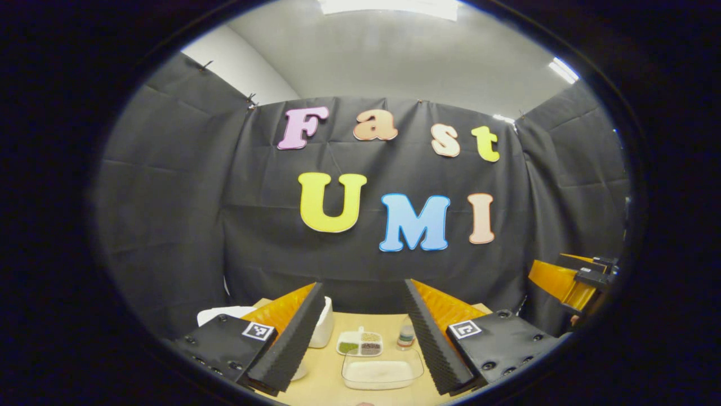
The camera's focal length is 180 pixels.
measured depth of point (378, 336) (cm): 56.1
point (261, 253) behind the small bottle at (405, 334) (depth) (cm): 41.6
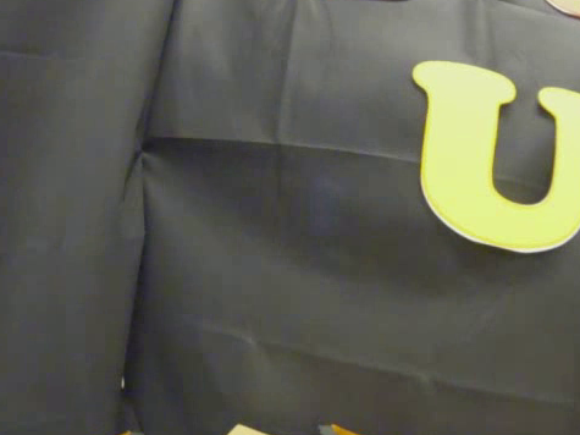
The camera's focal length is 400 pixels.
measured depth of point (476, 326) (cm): 59.3
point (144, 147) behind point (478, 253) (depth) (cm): 18.0
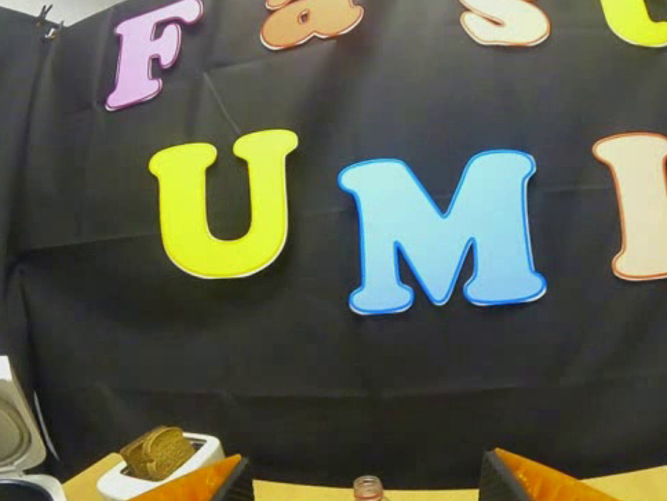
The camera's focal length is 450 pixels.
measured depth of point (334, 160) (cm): 79.9
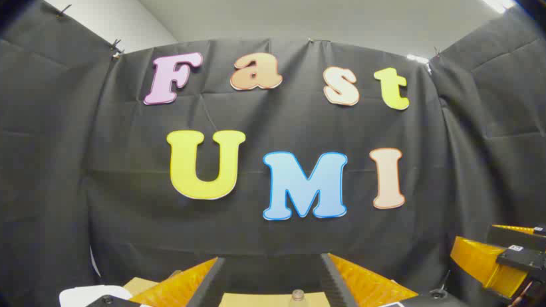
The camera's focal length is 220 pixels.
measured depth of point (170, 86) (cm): 95.5
